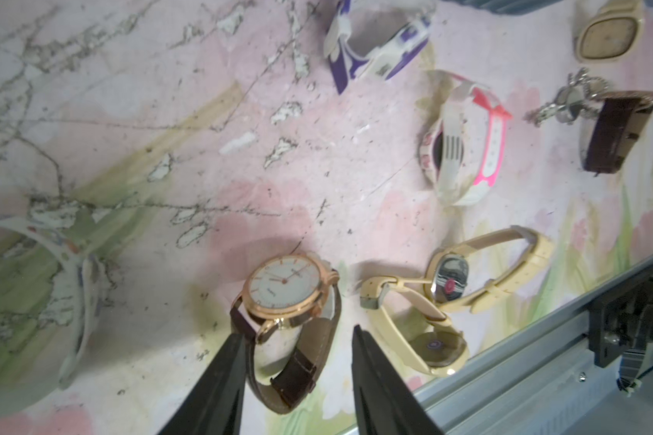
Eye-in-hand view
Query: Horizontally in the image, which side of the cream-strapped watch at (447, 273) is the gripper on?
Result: Left
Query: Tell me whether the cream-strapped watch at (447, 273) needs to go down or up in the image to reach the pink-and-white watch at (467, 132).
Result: Up
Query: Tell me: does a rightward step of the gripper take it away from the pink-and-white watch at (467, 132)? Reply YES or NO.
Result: NO
